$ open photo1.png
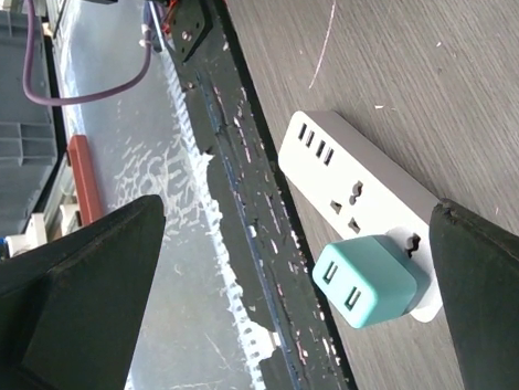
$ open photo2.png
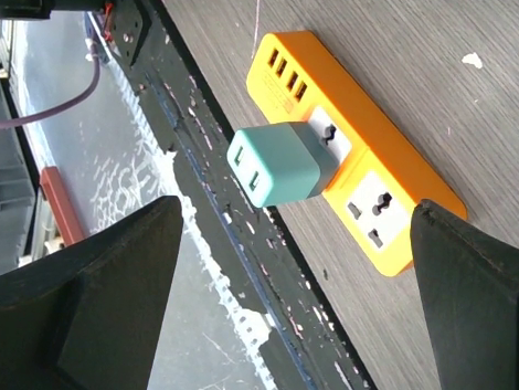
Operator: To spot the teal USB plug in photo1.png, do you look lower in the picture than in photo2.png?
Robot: yes
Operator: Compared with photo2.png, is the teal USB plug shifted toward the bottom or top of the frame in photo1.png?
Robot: bottom
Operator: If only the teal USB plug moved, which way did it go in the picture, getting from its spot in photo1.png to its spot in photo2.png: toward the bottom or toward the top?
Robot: toward the top
